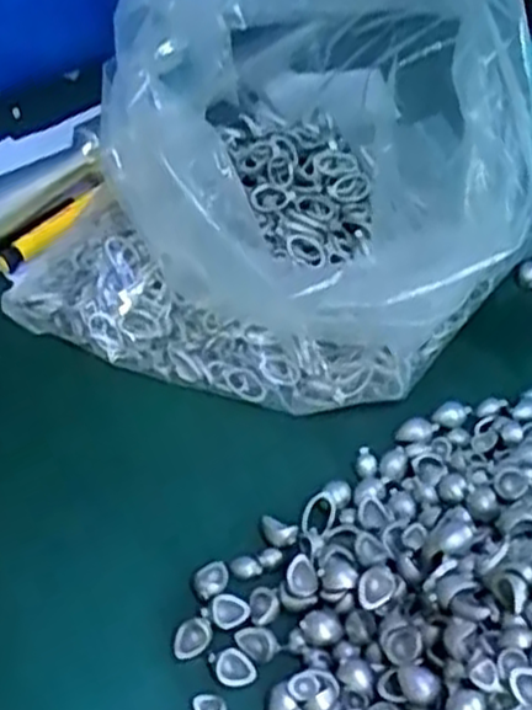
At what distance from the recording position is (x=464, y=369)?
1.100ft

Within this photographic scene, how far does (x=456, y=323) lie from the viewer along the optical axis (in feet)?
1.075

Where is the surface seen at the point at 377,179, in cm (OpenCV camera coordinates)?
(3.9, -6.1, 32.4)

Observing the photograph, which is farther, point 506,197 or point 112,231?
point 112,231

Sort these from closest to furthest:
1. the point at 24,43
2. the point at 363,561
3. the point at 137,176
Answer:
1. the point at 363,561
2. the point at 137,176
3. the point at 24,43

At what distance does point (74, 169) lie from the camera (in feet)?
1.109

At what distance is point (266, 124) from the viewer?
0.340m

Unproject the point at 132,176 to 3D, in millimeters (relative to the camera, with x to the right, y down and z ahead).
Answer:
(-45, -59, 302)

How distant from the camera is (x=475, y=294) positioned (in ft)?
1.119

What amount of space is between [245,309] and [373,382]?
0.165 feet

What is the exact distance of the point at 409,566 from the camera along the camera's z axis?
26.7 cm

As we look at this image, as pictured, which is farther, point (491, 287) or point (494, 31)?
point (491, 287)

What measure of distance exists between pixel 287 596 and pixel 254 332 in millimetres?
89

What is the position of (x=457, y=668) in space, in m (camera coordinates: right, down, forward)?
(0.052, 0.086, 0.243)

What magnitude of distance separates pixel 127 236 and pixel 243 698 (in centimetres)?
16.0

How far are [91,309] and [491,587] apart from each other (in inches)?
6.20

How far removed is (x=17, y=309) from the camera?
0.315m

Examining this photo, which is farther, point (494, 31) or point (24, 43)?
point (24, 43)

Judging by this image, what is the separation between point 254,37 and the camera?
331mm

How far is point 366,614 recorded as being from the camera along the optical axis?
0.260 m

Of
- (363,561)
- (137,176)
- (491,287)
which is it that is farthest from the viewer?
(491,287)

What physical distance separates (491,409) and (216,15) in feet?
0.543

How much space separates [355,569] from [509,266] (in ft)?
0.471
